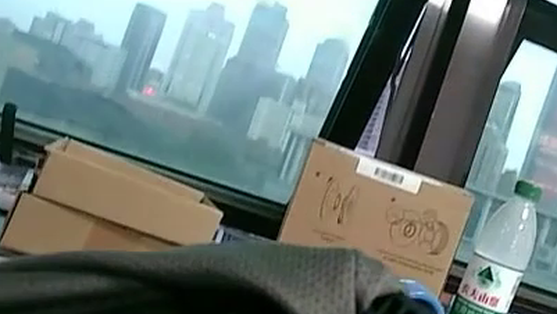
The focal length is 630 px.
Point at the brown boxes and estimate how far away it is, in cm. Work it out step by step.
Location: (371, 210)
Endpoints: (295, 188), (458, 244)
Apparent span = sqrt((458 - 295)**2 + (244 - 188)**2) = 172 px
Real span ~ 18.6 cm
Depth = focal length * real span / apparent span = 630 * 18.6 / 172 = 68.1 cm
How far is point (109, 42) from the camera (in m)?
0.839
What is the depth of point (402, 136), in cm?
78.6
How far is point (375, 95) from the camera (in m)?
0.856
